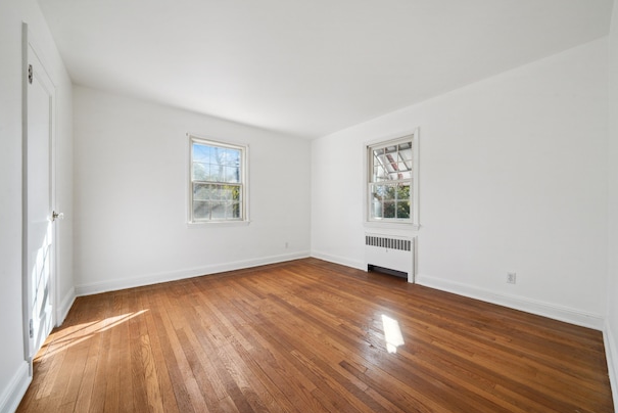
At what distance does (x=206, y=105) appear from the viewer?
11.9 feet

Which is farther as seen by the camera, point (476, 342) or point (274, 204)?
point (274, 204)

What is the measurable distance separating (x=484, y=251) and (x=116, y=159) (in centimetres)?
477

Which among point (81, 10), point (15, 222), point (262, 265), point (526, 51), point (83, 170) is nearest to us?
point (15, 222)

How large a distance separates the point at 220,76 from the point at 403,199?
9.91 feet

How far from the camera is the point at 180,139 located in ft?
12.5

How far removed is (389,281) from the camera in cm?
364

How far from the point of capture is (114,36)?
2.19 metres

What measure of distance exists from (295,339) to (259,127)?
3.72 meters

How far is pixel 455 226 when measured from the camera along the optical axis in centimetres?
311

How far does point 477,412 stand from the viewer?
1.32 meters

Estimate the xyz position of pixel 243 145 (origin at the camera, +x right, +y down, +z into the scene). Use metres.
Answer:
(-1.18, -1.11, 4.48)

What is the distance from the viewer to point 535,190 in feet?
8.08

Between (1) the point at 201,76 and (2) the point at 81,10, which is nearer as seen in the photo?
(2) the point at 81,10

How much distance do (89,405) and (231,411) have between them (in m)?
0.82

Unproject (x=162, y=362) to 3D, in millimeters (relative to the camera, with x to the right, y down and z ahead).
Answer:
(-1044, 1116, 1821)

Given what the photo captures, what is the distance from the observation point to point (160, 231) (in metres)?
3.66

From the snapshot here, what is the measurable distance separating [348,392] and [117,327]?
218cm

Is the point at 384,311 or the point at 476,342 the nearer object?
the point at 476,342

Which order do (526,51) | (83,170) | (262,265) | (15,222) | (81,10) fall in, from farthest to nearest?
(262,265), (83,170), (526,51), (81,10), (15,222)

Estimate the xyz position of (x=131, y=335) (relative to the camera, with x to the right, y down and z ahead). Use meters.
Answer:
(-1.53, 1.12, 2.20)

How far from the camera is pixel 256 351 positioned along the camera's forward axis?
76.6 inches

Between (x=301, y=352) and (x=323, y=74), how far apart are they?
2.76 metres
